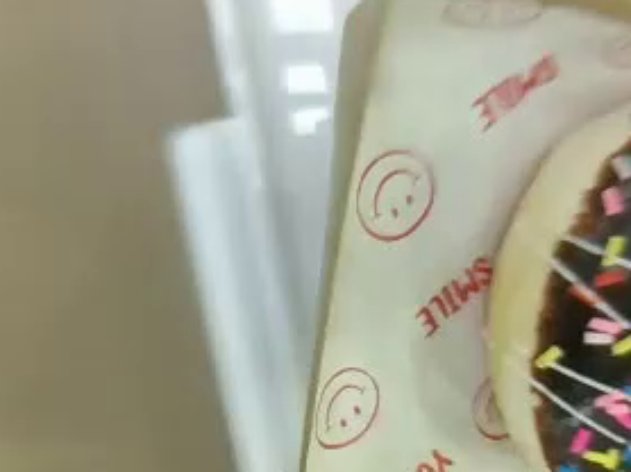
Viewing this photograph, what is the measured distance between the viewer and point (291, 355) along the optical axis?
0.661ft

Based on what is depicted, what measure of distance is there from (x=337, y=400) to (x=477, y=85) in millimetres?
66

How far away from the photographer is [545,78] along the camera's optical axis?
0.154m

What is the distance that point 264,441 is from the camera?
20.4 cm

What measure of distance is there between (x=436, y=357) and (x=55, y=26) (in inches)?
5.20

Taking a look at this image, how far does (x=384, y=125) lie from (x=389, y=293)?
32 millimetres

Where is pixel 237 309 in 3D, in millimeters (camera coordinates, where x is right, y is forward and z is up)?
(-19, 196, -18)

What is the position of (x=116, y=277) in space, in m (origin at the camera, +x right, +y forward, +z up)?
(-0.056, 0.225, -0.011)

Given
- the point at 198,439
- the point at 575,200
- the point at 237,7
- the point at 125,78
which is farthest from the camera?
the point at 198,439

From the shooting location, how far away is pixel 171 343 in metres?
0.229

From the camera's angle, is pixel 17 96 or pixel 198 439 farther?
pixel 198 439

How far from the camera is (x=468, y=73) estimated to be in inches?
5.99

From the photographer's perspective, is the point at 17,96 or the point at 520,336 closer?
the point at 520,336

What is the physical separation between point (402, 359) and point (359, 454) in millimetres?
22

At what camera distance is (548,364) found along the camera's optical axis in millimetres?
149

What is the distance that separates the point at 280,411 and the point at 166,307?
0.047 meters

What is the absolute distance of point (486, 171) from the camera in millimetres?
155

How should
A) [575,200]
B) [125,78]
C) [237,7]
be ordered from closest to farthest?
[575,200] → [237,7] → [125,78]

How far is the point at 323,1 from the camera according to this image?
0.640ft

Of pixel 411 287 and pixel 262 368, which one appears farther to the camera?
pixel 262 368

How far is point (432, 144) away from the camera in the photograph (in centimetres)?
15.3

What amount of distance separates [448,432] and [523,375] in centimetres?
2.4

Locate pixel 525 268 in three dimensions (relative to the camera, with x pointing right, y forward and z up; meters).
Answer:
(0.039, 0.150, -0.006)
